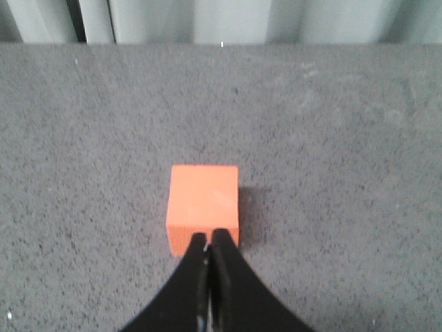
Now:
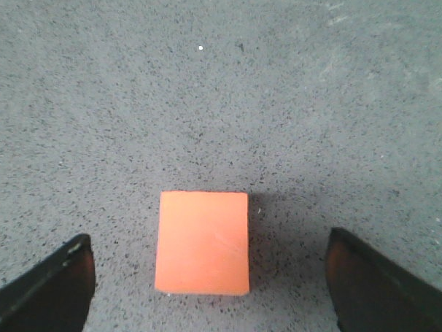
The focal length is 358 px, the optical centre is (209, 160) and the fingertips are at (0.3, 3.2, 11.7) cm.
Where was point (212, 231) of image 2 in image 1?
[210, 190]
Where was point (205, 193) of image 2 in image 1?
[206, 167]
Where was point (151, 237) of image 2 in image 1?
[162, 216]
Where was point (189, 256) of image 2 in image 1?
[192, 205]
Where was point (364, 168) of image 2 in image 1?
[334, 171]
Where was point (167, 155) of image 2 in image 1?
[176, 161]
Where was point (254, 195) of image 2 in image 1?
[246, 188]
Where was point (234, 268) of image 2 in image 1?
[227, 213]
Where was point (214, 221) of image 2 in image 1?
[212, 184]
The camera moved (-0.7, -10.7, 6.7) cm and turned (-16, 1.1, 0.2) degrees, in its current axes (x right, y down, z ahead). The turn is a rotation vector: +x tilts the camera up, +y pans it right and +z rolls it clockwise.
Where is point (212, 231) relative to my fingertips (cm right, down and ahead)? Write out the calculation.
Same point in image 1: (210, 190)
Lens distortion: small
Without the rotation = (210, 190) rotated by (16, -1.1, -0.2) degrees = (203, 89)
Parallax in y = 89 - 231 = -142 px
Pixels from centre = 89 - 160 = -71 px
Depth = (focal length * move down - pixels from centre * move ahead) / parallax = (358 * (-10.7) - (-71) * 6.7) / (-142) = (-3830.6 - (-475.7)) / (-142) = -3354.9 / (-142) = 23.6 cm
Right of the camera = (x - centre x) * depth / focal length = (212 - 209) * 23.6 / 358 = 0.2 cm
Down from the camera = (y - centre y) * depth / focal length = (231 - 160) * 23.6 / 358 = 4.7 cm
From the fingertips = (right, down, depth) - fingertips = (0.2, 4.7, 23.6) - (0.3, 3.2, 11.7) = (-0.1, 1.5, 11.9) cm
Between the fingers? no
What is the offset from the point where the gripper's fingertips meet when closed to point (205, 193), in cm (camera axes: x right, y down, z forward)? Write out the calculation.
Same point in image 1: (206, 167)
Lens distortion: small
Without the rotation = (206, 167) rotated by (16, -1.1, -0.2) degrees = (199, 65)
Parallax in y = 65 - 193 = -128 px
Pixels from centre = 65 - 160 = -95 px
Depth = (focal length * move down - pixels from centre * move ahead) / parallax = (358 * (-10.7) - (-95) * 6.7) / (-128) = (-3830.6 - (-636.5)) / (-128) = -3194.1 / (-128) = 25.0 cm
Right of the camera = (x - centre x) * depth / focal length = (205 - 209) * 25.0 / 358 = -0.3 cm
Down from the camera = (y - centre y) * depth / focal length = (193 - 160) * 25.0 / 358 = 2.3 cm
From the fingertips = (right, down, depth) - fingertips = (-0.3, 2.3, 25.0) - (0.3, 3.2, 11.7) = (-0.6, -0.9, 13.3) cm
Between the fingers? no
